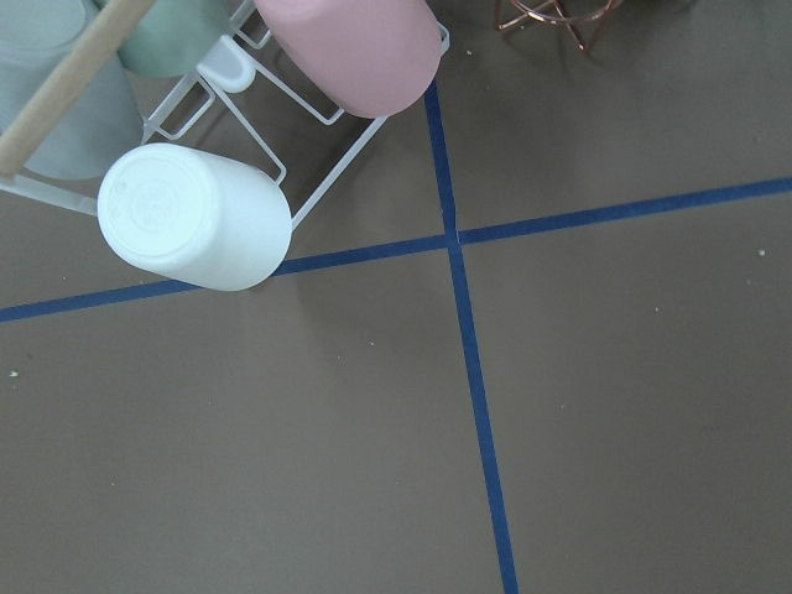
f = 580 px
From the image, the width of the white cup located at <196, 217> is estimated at 6.0 cm.
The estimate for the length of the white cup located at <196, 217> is 9.8 cm.
